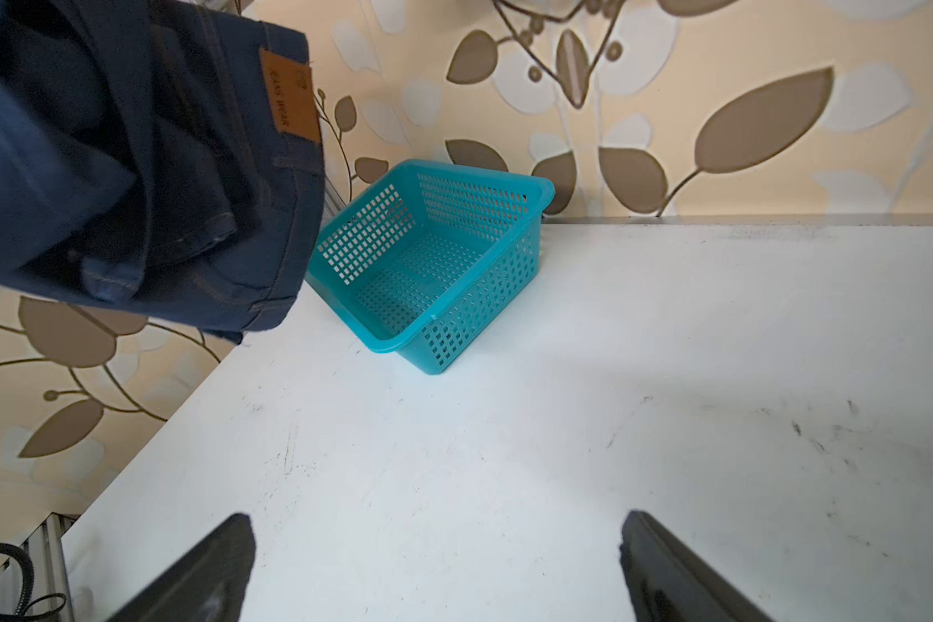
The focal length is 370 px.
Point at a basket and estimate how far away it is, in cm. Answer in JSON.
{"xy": [426, 254], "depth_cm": 62.6}
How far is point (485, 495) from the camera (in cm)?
33.2
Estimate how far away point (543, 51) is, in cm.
41.7
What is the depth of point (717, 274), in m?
0.373
